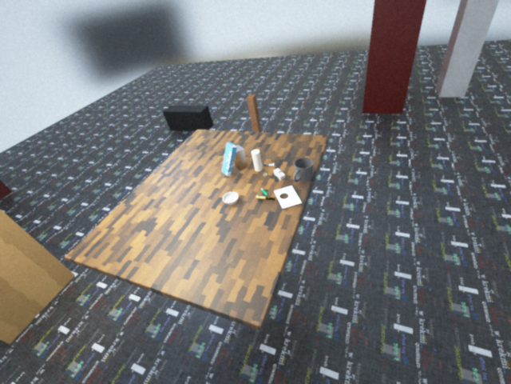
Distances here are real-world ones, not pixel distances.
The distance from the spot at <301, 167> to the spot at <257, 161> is 17.7 centimeters.
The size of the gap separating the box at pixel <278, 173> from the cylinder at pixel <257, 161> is 6.3 centimeters.
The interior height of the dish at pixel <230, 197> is 1.4 centimeters.
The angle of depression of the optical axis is 40 degrees.
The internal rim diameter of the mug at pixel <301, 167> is 6.8 centimeters.
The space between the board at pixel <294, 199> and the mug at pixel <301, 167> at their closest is 1.9 centimeters.
